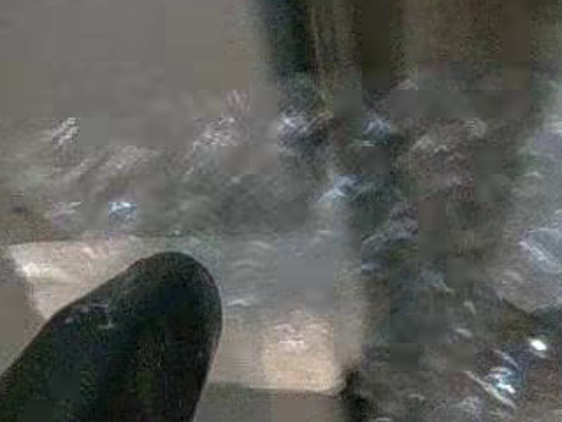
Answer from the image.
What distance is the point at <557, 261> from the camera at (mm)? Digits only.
98

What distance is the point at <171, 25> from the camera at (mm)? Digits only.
110

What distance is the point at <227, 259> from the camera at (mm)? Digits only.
123

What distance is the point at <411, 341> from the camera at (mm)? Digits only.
118

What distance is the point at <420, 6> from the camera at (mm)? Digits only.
95

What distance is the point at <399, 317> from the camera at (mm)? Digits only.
117

